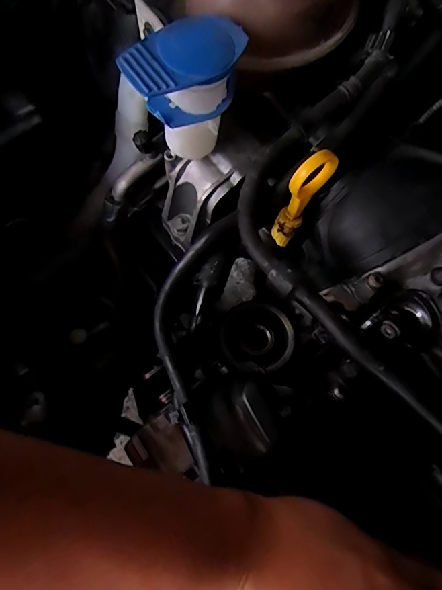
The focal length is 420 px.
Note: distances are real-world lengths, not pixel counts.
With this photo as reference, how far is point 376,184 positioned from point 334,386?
5.75 inches

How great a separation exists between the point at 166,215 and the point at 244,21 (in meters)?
0.20

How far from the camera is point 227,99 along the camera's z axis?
33.6 centimetres

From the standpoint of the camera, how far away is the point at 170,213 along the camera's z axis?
47.2 centimetres

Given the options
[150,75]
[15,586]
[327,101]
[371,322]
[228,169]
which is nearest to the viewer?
[15,586]

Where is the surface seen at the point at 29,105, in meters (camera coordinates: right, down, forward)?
(-0.178, -0.177, 0.389)

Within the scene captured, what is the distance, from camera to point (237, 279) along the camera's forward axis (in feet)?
1.56

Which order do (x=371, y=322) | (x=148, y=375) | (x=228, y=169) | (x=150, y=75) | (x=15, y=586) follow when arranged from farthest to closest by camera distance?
(x=148, y=375), (x=228, y=169), (x=150, y=75), (x=371, y=322), (x=15, y=586)

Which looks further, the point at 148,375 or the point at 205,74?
the point at 148,375

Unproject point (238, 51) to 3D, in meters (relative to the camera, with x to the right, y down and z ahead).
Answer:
(0.013, -0.179, 0.306)

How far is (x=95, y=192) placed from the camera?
1.696 ft

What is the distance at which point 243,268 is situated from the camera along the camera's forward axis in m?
0.47

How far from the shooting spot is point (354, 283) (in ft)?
1.03

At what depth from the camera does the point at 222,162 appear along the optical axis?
398mm

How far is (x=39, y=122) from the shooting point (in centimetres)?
39.8

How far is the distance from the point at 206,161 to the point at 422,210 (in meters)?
0.20

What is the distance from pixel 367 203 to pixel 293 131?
90mm

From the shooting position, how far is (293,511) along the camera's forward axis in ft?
0.78

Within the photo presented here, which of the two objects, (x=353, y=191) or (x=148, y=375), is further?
(x=148, y=375)

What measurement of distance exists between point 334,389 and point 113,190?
1.065ft

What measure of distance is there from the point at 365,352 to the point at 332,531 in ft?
0.35

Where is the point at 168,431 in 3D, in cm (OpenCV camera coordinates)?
(-5.1, 13.1, 39.9)

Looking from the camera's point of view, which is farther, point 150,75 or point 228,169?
point 228,169
